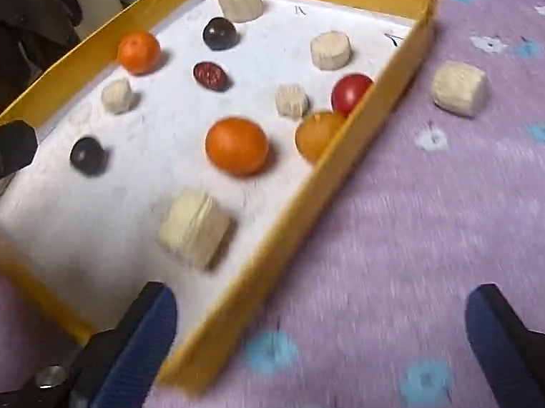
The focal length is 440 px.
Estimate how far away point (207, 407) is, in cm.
16.9
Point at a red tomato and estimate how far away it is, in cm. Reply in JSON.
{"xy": [350, 87], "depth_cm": 25.8}
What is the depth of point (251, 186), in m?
0.24
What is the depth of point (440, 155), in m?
0.25
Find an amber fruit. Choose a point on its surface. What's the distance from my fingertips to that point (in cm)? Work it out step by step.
Where the fingertips would meet: at (320, 290), depth ≈ 12.9 cm
Amber fruit: at (234, 142), depth ≈ 23.3 cm
Ahead = object depth - fingertip depth = 23.3 - 12.9 = 10.4 cm
Right of the fingertips ≈ -4.5 cm
Down from the fingertips ≈ -5.1 cm
Straight-line distance = sqrt(ahead^2 + right^2 + down^2) = sqrt(10.4^2 + (-4.5)^2 + (-5.1)^2) = 12.4 cm
